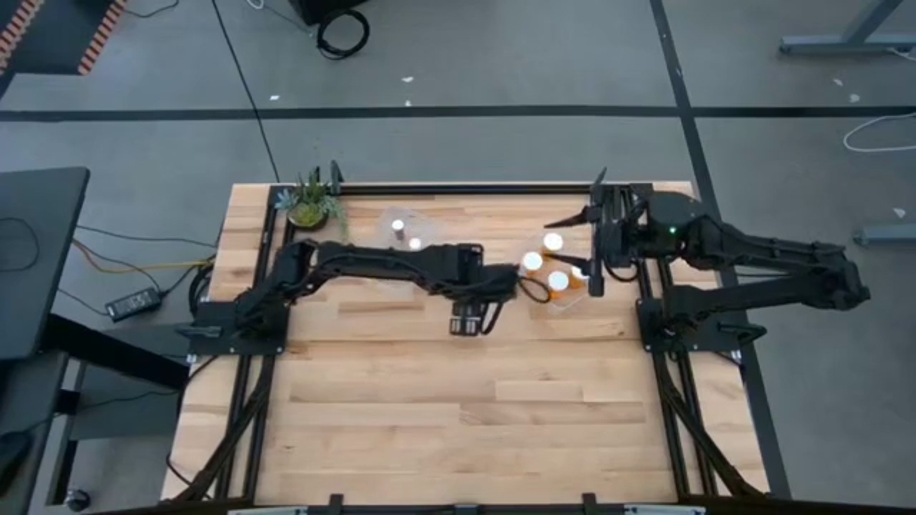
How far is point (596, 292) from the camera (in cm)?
72.5
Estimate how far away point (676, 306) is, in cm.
90.3
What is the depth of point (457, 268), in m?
0.726
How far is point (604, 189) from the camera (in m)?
0.724
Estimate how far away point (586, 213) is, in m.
0.727
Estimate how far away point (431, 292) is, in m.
0.787
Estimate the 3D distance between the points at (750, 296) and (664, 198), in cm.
33.1
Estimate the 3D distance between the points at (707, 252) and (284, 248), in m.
0.657
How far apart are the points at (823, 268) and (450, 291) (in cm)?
56.7
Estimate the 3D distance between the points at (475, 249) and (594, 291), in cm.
25.9
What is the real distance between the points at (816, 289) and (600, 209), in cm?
38.4
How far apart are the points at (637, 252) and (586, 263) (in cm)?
8.2
